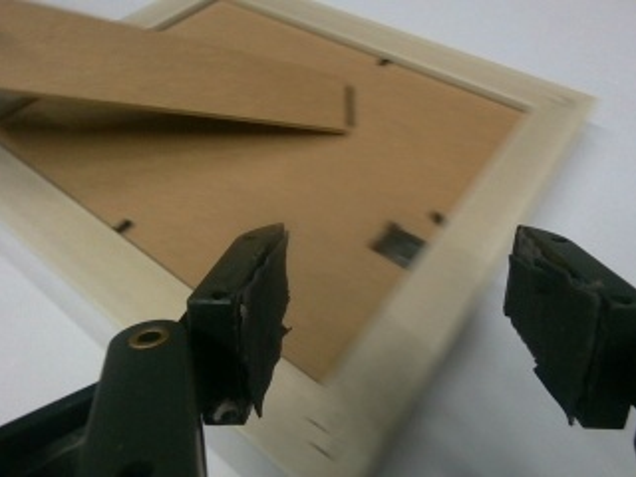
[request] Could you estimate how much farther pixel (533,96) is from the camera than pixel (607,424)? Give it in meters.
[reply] 0.124 meters
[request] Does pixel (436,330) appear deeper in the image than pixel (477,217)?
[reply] No
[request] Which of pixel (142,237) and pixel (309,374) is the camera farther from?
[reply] Pixel (142,237)
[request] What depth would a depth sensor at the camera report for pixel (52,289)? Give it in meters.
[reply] 0.175 meters
